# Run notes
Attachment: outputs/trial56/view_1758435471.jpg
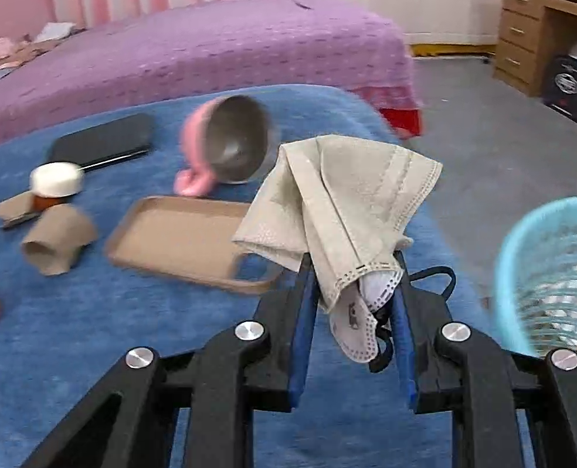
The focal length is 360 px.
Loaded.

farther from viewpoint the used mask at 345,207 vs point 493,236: point 493,236
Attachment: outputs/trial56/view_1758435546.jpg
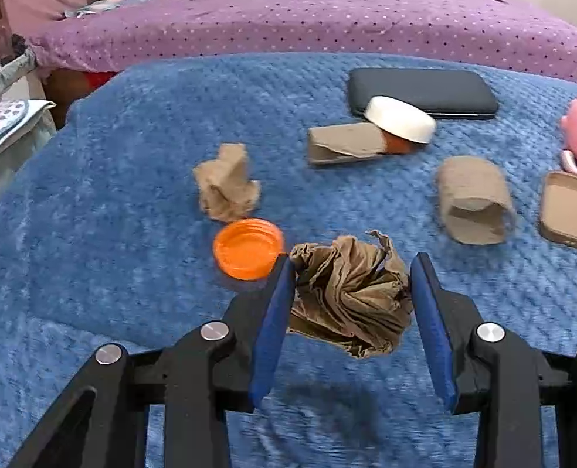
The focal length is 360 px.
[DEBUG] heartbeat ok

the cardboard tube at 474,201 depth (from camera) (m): 0.187
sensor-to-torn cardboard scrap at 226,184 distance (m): 0.217
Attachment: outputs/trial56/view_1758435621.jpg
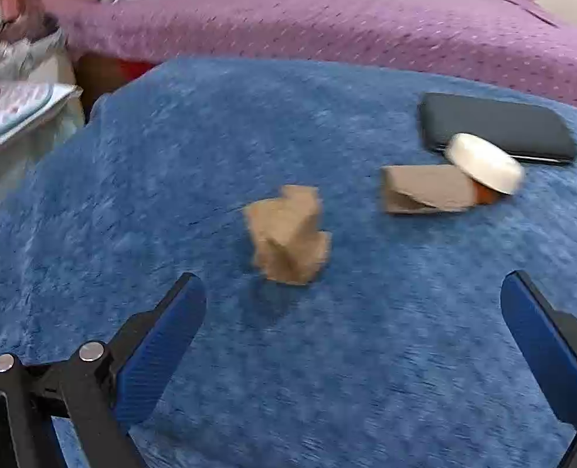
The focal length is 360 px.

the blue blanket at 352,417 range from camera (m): 0.141
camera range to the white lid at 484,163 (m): 0.218
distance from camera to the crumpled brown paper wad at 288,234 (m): 0.170
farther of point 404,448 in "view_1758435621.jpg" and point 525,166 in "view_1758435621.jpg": point 525,166 in "view_1758435621.jpg"
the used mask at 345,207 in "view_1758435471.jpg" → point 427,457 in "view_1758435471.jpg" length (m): 0.128
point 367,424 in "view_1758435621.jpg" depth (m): 0.138
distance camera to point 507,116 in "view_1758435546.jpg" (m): 0.315
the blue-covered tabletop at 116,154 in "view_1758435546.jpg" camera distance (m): 0.305
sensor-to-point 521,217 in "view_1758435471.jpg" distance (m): 0.942
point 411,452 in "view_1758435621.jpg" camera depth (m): 0.126
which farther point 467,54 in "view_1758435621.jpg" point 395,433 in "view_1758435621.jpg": point 467,54 in "view_1758435621.jpg"
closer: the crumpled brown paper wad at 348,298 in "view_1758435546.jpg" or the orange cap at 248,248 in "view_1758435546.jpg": crumpled brown paper wad
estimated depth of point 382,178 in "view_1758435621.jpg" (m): 0.252
